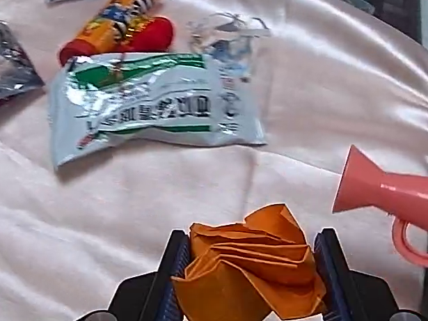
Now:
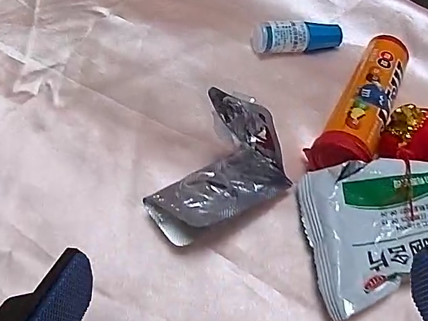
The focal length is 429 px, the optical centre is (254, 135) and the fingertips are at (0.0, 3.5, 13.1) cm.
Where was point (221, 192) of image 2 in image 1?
out of view
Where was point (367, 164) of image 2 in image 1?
[89, 58]
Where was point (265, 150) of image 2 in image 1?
[23, 60]
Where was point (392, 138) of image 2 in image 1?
[120, 40]
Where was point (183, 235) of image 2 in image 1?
out of view
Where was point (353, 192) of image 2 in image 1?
[78, 80]
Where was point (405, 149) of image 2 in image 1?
[127, 46]
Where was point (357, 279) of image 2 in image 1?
[74, 140]
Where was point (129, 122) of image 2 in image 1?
out of view
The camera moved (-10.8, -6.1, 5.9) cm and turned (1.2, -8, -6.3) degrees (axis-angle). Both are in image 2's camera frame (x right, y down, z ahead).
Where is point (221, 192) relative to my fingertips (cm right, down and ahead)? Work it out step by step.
In image 1: out of view, so can't triangulate
Depth by eye ≈ 18.2 cm
Right of the camera = (x − centre x) × depth ÷ focal length = (221 − 254) × 18.2 ÷ 429 = -1.4 cm
Down from the camera = (y − centre y) × depth ÷ focal length = (192 − 135) × 18.2 ÷ 429 = 2.4 cm
Offset = (right, down, depth) − fingertips = (-1.4, 2.4, 18.2) − (0.0, 3.5, 13.1) = (-1.4, -1.1, 5.1) cm
Would the fingertips close on that exact spot? no
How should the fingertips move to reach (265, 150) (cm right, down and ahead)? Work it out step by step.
In image 1: (23, 60)
Lens distortion: too large to triangulate
Depth by eye ≈ 18.7 cm
Right of the camera = (x − centre x) × depth ÷ focal length = (265 − 254) × 18.7 ÷ 429 = 0.5 cm
Down from the camera = (y − centre y) × depth ÷ focal length = (150 − 135) × 18.7 ÷ 429 = 0.7 cm
Offset = (right, down, depth) − fingertips = (0.5, 0.7, 18.7) − (0.0, 3.5, 13.1) = (0.5, -2.8, 5.6) cm
Would the fingertips close on that exact spot? no
